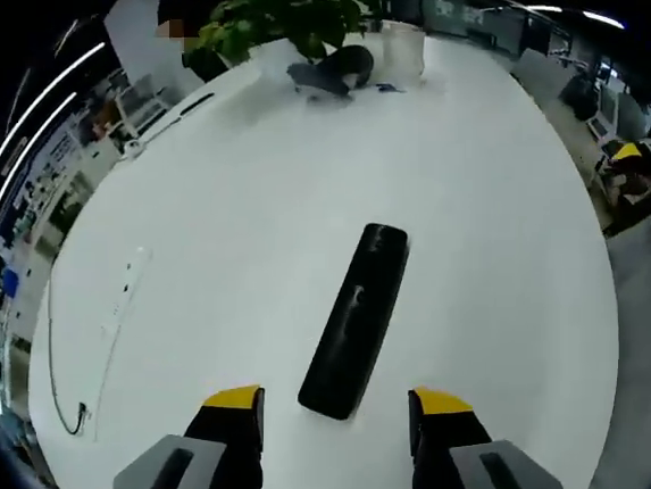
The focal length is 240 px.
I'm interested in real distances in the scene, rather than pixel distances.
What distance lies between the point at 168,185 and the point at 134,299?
0.646 ft

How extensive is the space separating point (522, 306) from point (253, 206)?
11.08 inches

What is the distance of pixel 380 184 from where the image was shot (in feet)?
0.792

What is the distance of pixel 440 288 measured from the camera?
173mm

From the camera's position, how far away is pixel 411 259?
0.190 meters

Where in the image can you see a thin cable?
(51, 351)

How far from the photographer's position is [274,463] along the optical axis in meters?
0.119

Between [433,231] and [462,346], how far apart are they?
0.103m

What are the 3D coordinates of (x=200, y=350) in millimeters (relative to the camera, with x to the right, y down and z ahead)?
(-112, 90, 177)

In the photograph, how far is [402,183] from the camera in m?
0.237

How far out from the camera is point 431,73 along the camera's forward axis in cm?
42.9

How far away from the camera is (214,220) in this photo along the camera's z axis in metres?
0.258

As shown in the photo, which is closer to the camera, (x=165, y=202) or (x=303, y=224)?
(x=303, y=224)

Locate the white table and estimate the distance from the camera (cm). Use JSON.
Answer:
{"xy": [498, 240], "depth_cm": 18.4}

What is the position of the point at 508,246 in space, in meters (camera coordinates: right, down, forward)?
(0.171, -0.003, 0.179)

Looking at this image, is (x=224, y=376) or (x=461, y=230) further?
(x=461, y=230)

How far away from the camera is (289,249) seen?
0.709 ft

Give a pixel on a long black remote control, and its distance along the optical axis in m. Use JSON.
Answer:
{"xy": [355, 320], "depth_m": 0.159}

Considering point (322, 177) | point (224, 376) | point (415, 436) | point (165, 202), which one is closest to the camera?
point (415, 436)

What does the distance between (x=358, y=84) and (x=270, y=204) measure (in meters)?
0.327
